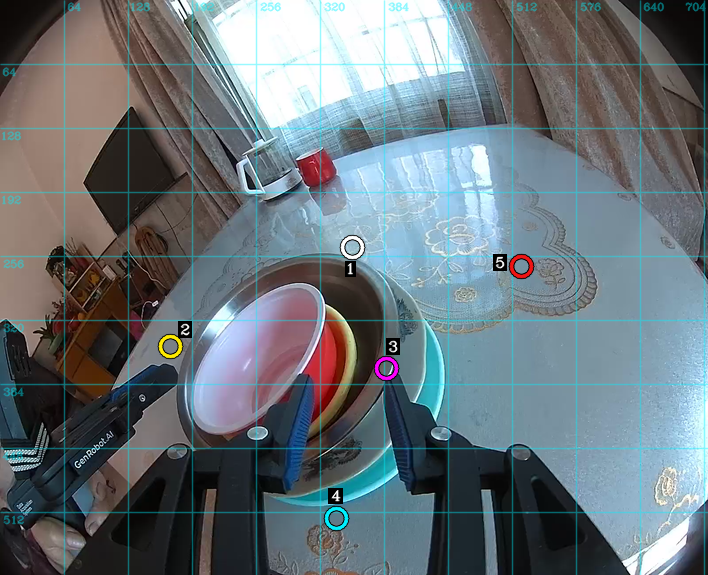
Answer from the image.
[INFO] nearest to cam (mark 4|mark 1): mark 4
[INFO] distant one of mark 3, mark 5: mark 5
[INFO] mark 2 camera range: 39.1 centimetres
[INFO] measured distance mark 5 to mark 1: 22.2 centimetres
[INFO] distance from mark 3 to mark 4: 11.5 centimetres
